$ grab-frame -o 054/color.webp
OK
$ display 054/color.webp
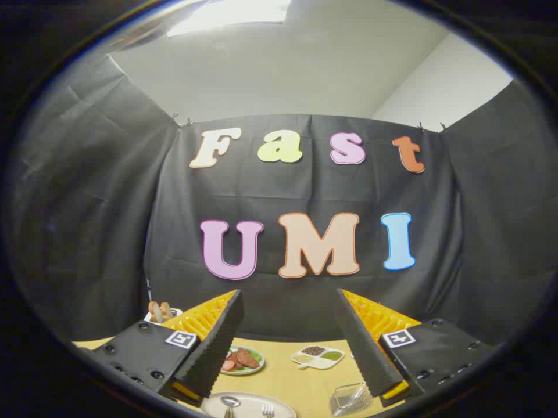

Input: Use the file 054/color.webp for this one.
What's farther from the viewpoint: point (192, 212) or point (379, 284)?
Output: Point (192, 212)
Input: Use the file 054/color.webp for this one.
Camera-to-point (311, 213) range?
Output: 87.4cm
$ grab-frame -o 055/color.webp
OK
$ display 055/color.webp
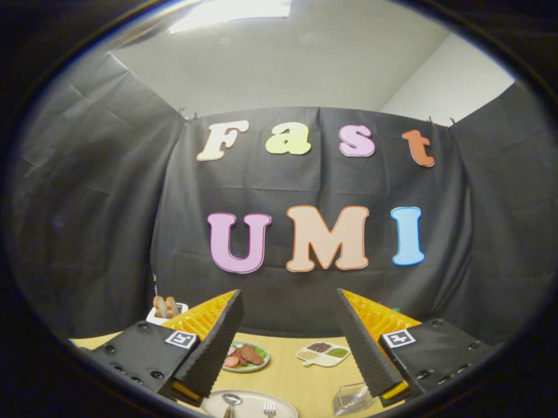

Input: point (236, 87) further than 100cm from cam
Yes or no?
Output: Yes
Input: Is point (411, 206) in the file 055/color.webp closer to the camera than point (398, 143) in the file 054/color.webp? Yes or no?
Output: Yes
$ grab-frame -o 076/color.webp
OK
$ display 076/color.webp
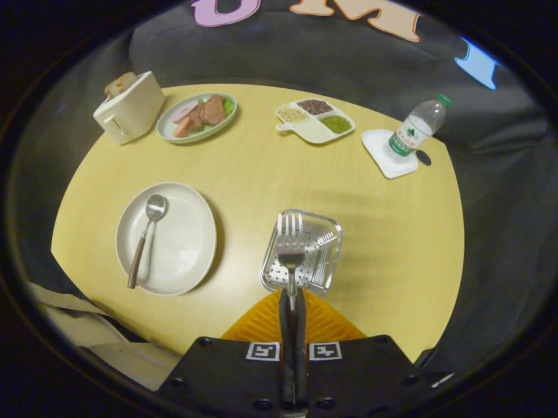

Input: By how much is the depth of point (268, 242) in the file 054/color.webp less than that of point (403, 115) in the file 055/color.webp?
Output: 69.9cm
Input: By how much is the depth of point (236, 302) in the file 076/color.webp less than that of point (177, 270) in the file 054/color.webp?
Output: 55.0cm
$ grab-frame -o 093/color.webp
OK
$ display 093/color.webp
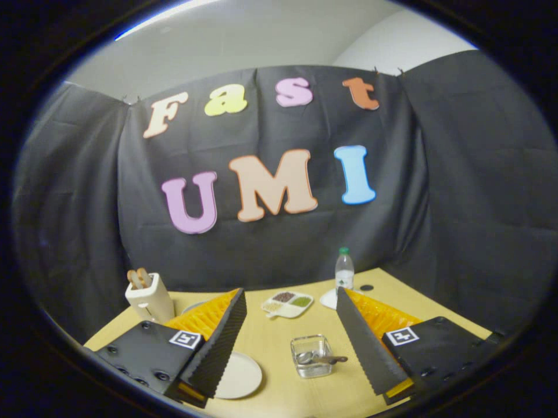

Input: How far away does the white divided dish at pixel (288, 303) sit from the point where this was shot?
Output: 60.7cm
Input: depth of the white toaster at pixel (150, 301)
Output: 43.8cm
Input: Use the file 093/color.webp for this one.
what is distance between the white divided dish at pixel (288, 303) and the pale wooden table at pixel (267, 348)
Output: 24.0cm
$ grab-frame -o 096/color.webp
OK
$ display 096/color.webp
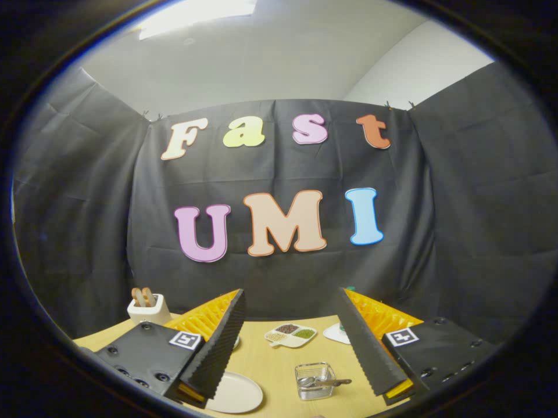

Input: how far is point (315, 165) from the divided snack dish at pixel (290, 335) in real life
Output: 89.1cm
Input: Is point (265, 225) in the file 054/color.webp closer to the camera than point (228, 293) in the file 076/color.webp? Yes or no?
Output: No
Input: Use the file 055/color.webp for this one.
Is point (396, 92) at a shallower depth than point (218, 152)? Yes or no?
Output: No
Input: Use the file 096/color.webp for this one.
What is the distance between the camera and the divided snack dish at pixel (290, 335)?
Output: 54.5cm
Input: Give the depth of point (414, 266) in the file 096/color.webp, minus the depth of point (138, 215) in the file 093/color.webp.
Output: -13.8cm
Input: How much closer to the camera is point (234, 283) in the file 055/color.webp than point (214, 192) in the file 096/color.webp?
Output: 14.7cm
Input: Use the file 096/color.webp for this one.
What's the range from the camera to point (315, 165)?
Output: 94.6cm
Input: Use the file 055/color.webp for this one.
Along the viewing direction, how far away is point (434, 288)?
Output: 57.6cm
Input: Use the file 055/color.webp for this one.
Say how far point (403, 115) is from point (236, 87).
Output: 209.1cm
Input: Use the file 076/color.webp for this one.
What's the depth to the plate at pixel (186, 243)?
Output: 29.0cm
